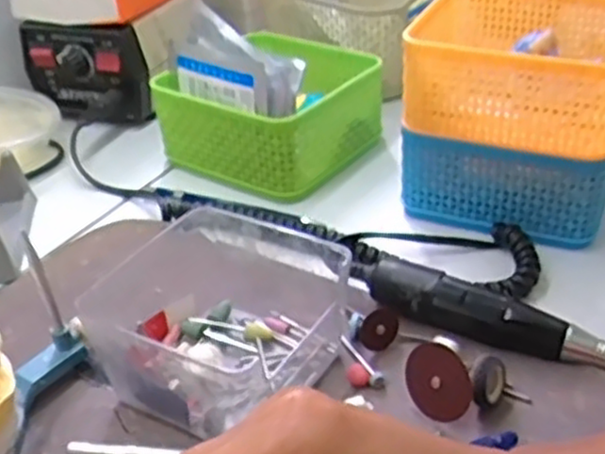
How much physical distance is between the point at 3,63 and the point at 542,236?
467mm

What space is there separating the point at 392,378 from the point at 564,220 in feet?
0.51

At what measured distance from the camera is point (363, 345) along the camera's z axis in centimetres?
37.8

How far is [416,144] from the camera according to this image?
455 mm

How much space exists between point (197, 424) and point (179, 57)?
0.936 ft

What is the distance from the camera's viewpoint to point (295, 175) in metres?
0.50

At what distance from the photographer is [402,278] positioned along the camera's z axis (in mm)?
394

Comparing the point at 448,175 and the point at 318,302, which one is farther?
the point at 448,175

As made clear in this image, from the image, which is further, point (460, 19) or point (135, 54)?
point (135, 54)

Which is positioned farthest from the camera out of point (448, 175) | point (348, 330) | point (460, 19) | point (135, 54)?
point (135, 54)

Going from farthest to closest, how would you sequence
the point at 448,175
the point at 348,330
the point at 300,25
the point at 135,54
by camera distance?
the point at 300,25
the point at 135,54
the point at 448,175
the point at 348,330

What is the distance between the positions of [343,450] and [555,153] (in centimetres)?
28.8

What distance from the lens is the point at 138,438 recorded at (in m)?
0.35

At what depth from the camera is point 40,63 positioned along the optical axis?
606 mm

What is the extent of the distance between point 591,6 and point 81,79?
39.1 centimetres

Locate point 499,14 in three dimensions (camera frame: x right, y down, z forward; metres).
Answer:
(0.139, -0.150, 0.515)

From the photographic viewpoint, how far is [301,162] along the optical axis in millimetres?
501

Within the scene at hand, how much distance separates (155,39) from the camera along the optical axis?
2.014ft

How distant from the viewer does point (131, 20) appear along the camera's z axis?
58.2 centimetres

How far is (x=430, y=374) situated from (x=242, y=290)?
0.12 meters

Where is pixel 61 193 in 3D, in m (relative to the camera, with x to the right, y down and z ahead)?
(-0.171, -0.024, 0.540)

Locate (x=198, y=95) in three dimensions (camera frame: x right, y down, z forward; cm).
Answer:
(-7.2, -9.2, 52.5)
